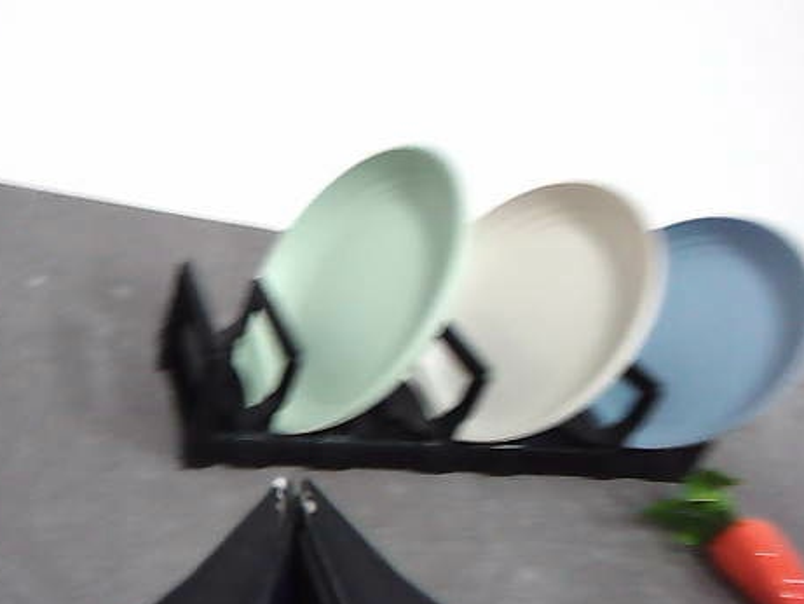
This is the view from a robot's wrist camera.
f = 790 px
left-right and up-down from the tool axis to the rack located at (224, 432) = left: 1.7 inches and down: 5.6 inches
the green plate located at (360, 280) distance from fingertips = 15.9 inches
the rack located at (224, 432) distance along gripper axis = 12.3 inches
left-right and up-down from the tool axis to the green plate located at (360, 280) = right: 1.7 inches and down: 2.8 inches
